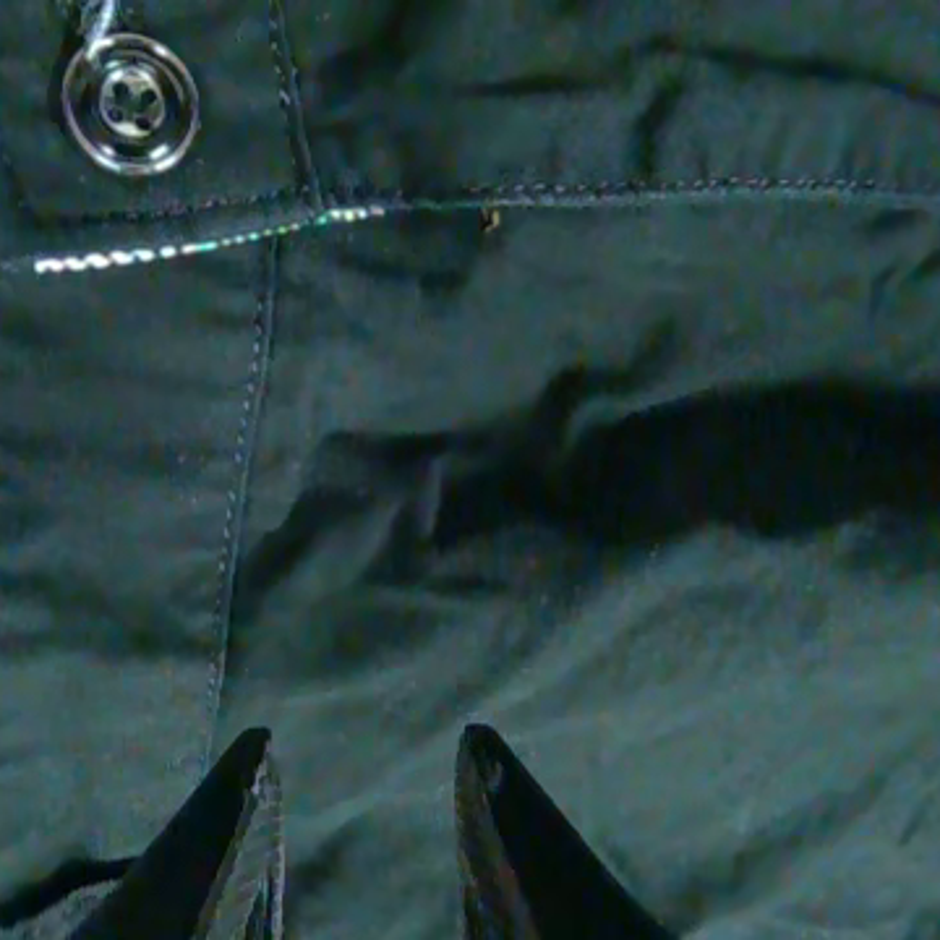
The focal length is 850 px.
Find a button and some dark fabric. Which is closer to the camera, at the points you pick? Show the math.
Button: at (126, 90), depth ≈ 10.5 cm
Dark fabric: at (661, 458), depth ≈ 15.5 cm
Comparison: 10.5 < 15.5
Answer: button
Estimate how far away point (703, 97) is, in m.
0.137
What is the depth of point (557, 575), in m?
0.152
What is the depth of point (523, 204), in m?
0.135
